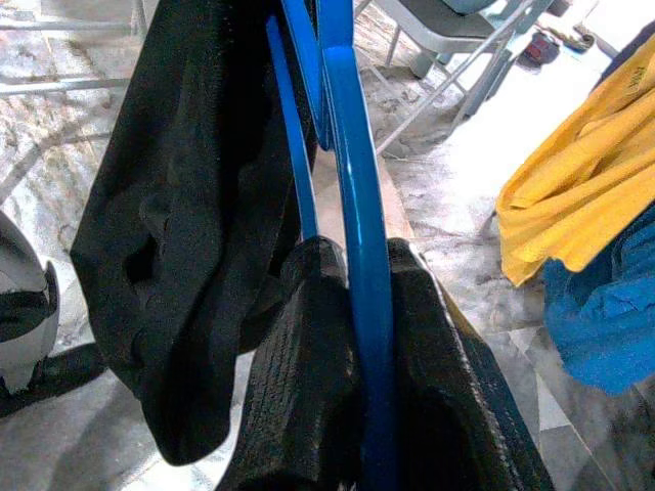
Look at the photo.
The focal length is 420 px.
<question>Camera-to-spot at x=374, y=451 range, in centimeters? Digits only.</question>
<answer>6.2</answer>
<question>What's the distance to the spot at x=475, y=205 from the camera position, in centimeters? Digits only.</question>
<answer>127.3</answer>
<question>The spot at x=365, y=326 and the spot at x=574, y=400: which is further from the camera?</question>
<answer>spot at x=574, y=400</answer>
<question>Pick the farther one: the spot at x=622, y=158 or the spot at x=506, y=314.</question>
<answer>spot at x=506, y=314</answer>
